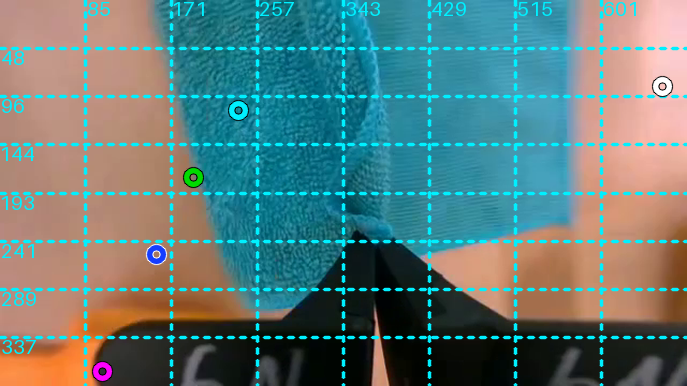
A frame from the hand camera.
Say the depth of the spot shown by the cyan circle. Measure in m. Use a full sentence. Looking through the camera, the spot shown by the cyan circle is about 0.143 m away.
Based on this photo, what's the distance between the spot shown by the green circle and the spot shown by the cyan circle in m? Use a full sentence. Measured in 3D, the distance from the spot shown by the green circle to the spot shown by the cyan circle is 0.034 m.
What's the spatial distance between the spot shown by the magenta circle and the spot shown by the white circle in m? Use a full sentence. The straight-line distance between the spot shown by the magenta circle and the spot shown by the white circle is 0.273 m.
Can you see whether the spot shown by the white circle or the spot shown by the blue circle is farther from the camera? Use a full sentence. Comparing the spot shown by the blue circle and the spot shown by the white circle, the more distant object is the spot shown by the white circle.
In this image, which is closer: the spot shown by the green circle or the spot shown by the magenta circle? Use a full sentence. Weighing the spot shown by the green circle against the spot shown by the magenta circle for camera distance, the nearer is the spot shown by the magenta circle.
